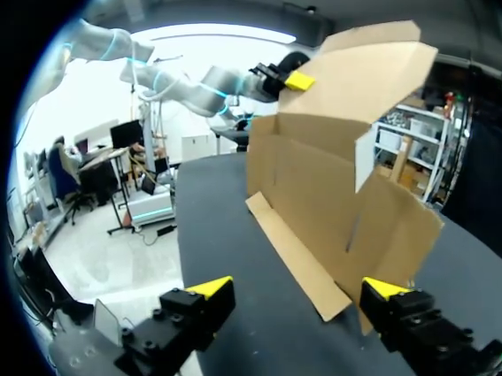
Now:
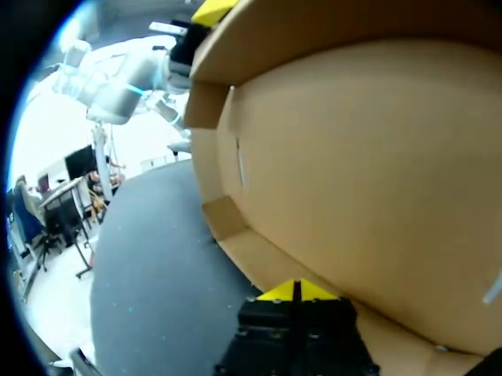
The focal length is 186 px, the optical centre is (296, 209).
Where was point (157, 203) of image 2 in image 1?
[216, 188]
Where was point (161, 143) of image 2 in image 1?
[204, 124]
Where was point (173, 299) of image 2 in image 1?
[231, 239]
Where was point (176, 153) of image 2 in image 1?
[218, 136]
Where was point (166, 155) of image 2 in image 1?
[207, 135]
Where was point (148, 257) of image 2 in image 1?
[217, 220]
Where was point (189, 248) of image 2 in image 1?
[240, 218]
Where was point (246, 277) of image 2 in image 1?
[267, 235]
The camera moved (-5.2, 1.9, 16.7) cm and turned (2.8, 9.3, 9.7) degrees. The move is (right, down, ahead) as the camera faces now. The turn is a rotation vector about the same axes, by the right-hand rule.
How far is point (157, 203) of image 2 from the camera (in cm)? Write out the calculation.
In image 1: (216, 188)
Lens distortion: too large to triangulate
Estimated depth ~ 24.1 cm
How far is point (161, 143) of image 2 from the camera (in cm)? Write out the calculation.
In image 1: (204, 124)
Lens distortion: too large to triangulate
Estimated depth ~ 207.7 cm
